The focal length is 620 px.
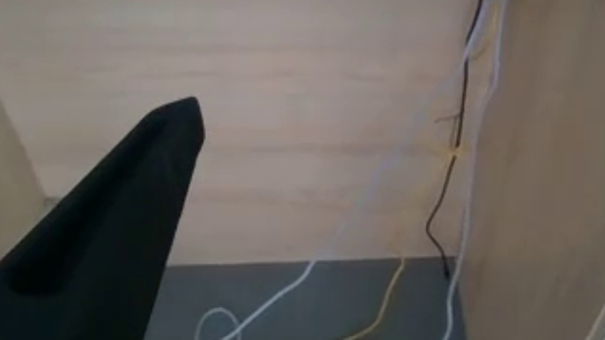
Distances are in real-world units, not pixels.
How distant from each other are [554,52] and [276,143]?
20.96 inches

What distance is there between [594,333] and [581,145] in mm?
190

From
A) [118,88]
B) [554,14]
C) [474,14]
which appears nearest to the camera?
[554,14]

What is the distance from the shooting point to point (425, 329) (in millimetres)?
1194

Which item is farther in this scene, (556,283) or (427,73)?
(427,73)

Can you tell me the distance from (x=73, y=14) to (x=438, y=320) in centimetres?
81.4

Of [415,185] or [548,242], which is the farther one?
[415,185]

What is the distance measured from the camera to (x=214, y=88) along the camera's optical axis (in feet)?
3.320

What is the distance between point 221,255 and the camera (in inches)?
51.56

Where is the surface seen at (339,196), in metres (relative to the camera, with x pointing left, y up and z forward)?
(-0.071, -0.050, 1.180)

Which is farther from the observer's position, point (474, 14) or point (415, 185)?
point (415, 185)

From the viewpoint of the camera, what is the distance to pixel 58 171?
1155mm

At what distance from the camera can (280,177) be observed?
3.762 feet

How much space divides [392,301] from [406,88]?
17.83 inches

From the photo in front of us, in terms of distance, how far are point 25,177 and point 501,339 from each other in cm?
80.3

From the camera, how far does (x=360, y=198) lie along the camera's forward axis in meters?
1.183

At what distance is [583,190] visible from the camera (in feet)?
2.024

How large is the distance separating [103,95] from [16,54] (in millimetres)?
129

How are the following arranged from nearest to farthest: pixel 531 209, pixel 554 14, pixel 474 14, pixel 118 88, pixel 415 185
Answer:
pixel 554 14 < pixel 531 209 < pixel 474 14 < pixel 118 88 < pixel 415 185

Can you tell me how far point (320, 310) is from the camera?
123.6cm

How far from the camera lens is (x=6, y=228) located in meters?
1.069

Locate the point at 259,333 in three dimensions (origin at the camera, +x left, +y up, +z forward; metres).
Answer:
(0.074, -0.305, 1.219)

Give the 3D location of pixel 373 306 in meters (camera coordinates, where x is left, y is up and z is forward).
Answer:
(-0.141, -0.266, 1.231)
